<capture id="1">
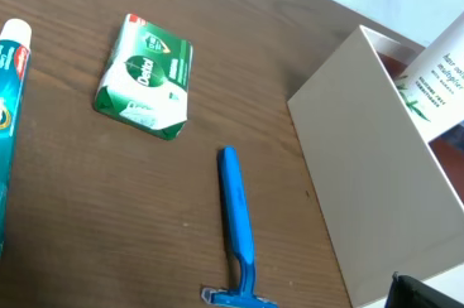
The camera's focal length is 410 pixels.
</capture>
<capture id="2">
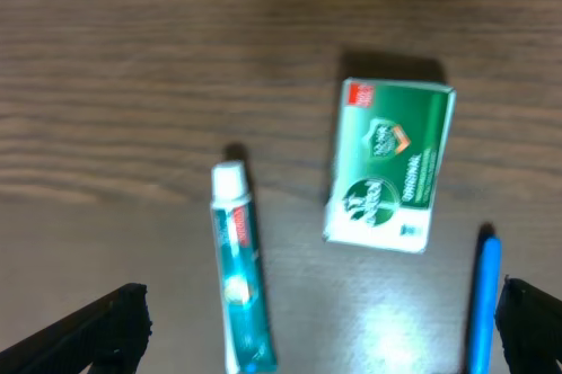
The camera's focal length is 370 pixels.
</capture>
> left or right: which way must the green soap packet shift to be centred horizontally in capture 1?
Right.
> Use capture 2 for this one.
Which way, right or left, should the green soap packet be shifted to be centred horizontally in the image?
Left.
